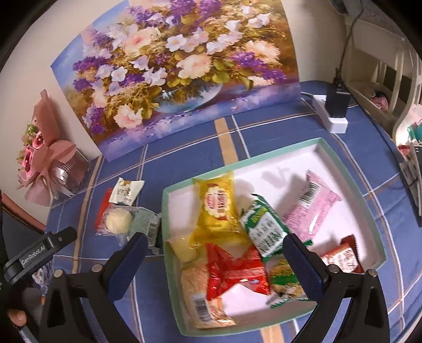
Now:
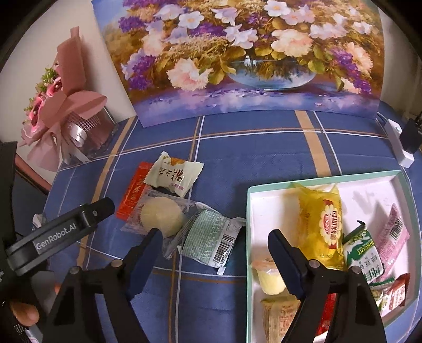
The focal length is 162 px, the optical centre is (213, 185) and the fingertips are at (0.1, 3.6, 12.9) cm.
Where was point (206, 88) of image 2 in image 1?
[143, 123]
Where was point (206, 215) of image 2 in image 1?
[140, 213]
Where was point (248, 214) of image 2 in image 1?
[164, 207]
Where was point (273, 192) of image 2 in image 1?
[185, 188]
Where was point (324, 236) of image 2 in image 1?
[208, 210]
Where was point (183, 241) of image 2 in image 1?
[129, 233]
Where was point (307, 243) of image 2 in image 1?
[200, 219]
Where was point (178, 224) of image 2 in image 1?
[128, 224]
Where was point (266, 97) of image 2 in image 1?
[187, 117]
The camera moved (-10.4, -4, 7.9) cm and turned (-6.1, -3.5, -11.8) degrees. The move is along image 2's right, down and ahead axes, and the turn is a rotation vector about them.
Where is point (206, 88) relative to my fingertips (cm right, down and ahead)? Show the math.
In image 1: (143, 123)
Lens distortion: too large to triangulate
Depth by eye ≈ 27.2 cm
Right of the camera ≈ -1.4 cm
Down from the camera ≈ -18.6 cm
Offset = (right, down, depth) − fingertips = (-1.4, -18.6, 27.2) − (0.1, 3.6, 12.9) = (-1.5, -22.2, 14.3) cm
Between the fingers? no
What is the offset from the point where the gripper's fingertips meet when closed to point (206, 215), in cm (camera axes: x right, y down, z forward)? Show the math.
In image 1: (140, 213)
Lens distortion: too large to triangulate
Depth by eye ≈ 17.9 cm
Right of the camera = (x − centre x) × depth / focal length = (206 − 213) × 17.9 / 162 = -0.8 cm
Down from the camera = (y − centre y) × depth / focal length = (215 − 185) × 17.9 / 162 = 3.3 cm
Offset = (right, down, depth) − fingertips = (-0.8, 3.3, 17.9) − (0.1, 3.6, 12.9) = (-0.9, -0.3, 5.0) cm
Between the fingers? no
